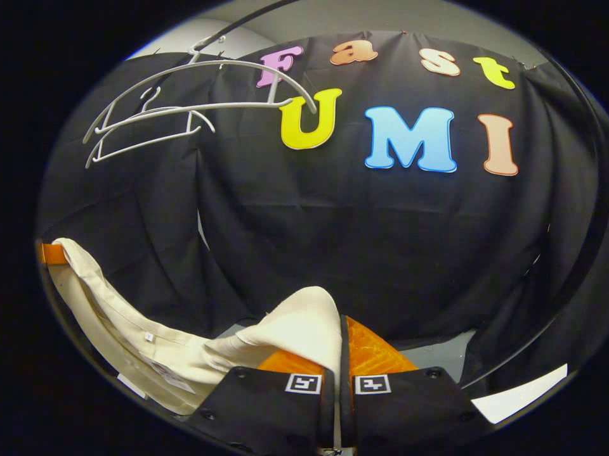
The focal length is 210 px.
the point at <424, 124> depth estimate: 56 cm
camera range to the point at <196, 183>: 100 cm
Distance (the point at <390, 379>, the point at <196, 183>): 120 cm
the point at <390, 379> observed depth: 5 cm
the point at <403, 90> or the point at <184, 175> in front: The point at <403, 90>
spatial distance the point at <274, 224> to the point at <388, 204>: 53 cm
distance between the point at <184, 175> and the point at <403, 90>: 112 cm
